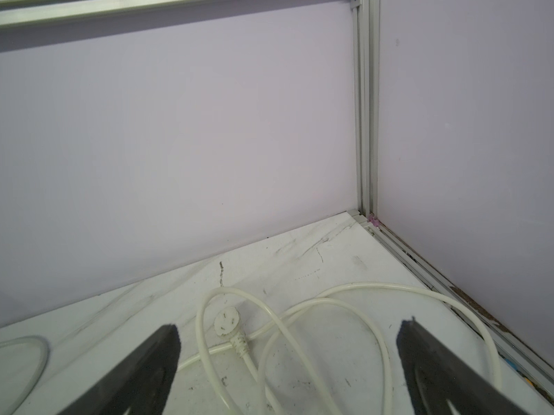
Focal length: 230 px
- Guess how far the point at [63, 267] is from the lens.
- 17.0 inches.
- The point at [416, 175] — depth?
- 14.8 inches.
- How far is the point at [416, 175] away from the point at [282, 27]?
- 12.2 inches.
